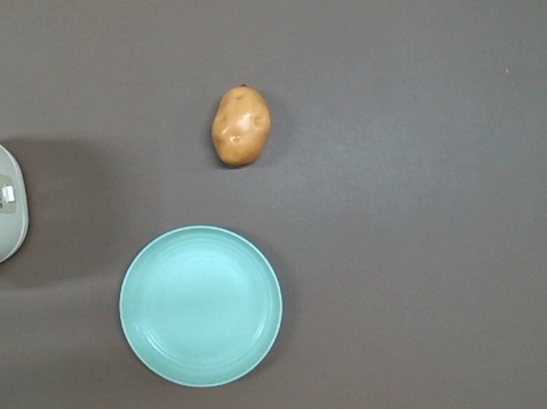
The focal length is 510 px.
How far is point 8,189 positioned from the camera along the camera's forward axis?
1.825ft

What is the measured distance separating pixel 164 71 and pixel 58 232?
0.244m

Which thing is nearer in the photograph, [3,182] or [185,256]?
[3,182]

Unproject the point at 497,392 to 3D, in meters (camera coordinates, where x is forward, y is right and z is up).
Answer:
(0.649, 0.284, -0.240)

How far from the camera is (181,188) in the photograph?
63.9 centimetres

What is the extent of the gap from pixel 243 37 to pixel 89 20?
0.196 meters

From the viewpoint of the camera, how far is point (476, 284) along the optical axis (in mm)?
652

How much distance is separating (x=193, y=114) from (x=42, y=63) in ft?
0.664

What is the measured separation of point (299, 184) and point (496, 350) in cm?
32.6

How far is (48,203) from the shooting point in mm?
631

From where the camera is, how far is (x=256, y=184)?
2.110ft

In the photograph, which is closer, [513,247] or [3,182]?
[3,182]

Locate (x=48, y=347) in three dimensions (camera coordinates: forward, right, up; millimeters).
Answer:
(624, -289, -184)

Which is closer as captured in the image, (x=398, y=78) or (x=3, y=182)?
(x=3, y=182)

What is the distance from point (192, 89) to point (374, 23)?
241 millimetres

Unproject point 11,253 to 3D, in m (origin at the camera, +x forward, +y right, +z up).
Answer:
(0.599, -0.322, -0.060)

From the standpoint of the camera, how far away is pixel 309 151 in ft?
2.124

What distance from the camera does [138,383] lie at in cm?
62.7

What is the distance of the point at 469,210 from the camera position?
0.654 meters

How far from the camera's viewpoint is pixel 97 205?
0.634 metres

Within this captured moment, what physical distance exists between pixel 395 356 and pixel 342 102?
0.328 m
